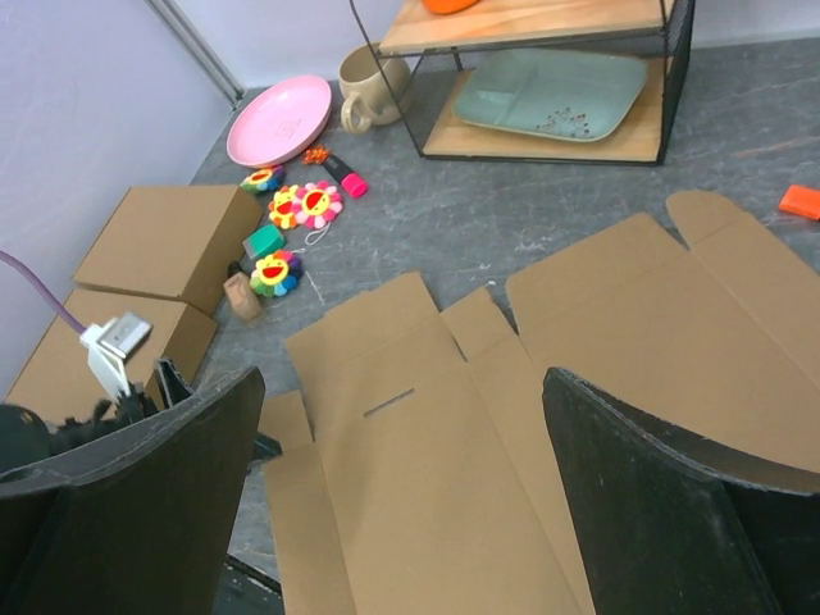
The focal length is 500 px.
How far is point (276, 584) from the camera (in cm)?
47.6
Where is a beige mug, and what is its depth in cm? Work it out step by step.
Position in the image: (368, 105)
Edges: (341, 89), (408, 89)
Size in pixels = 408 - 341 = 67 px
Real size: about 9.2 cm
Distance from the camera = focal length * real size / size in pixels = 500 * 9.2 / 67 = 68.7 cm
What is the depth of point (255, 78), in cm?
96.5
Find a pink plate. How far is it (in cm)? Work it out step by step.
Position in the image: (283, 121)
Edges: (240, 163), (324, 79)
Size in pixels = sqrt((324 - 240)^2 + (163 - 79)^2) = 119 px
Real size: about 19.5 cm
Distance from the camera = focal length * real size / size in pixels = 500 * 19.5 / 119 = 81.9 cm
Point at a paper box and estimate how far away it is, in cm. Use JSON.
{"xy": [169, 242], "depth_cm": 70.0}
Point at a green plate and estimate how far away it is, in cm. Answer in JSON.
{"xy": [542, 92], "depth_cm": 60.9}
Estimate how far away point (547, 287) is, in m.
0.514
